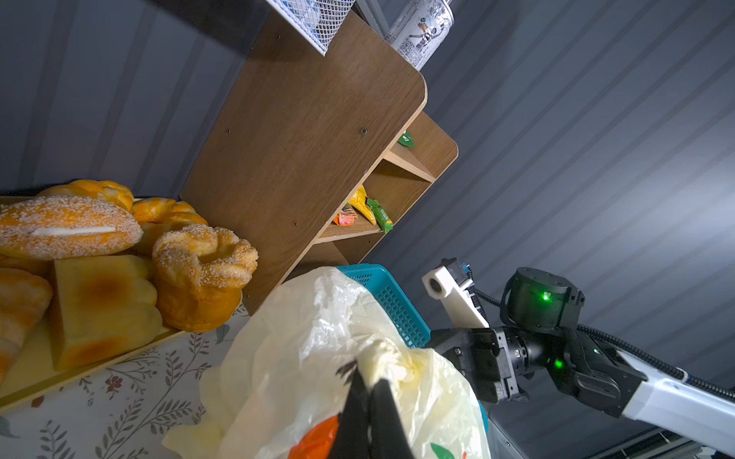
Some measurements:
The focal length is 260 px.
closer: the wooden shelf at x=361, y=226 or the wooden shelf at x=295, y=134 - the wooden shelf at x=295, y=134
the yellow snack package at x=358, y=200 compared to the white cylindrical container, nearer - the white cylindrical container
